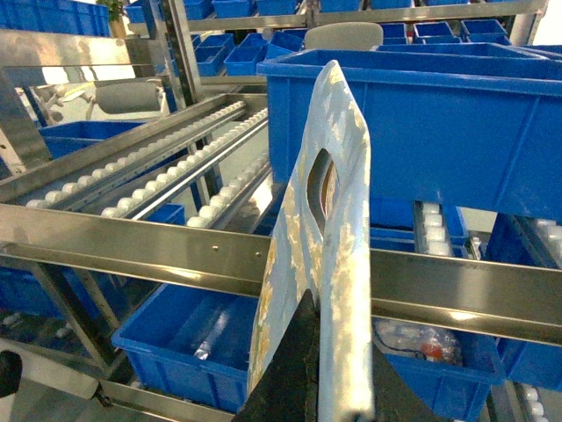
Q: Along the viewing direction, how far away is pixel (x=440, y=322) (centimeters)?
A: 42.8 cm
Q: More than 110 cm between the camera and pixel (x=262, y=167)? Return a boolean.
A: false
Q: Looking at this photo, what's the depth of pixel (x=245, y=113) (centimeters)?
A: 133.2 cm
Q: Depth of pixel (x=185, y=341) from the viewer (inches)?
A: 39.4 in
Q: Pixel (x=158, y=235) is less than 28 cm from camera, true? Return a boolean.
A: false
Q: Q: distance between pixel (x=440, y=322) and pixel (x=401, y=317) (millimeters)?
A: 45 mm
